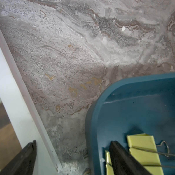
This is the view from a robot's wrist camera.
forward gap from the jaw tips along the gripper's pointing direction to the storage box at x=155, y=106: 7.0 centimetres
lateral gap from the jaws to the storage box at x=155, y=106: 13.6 centimetres right
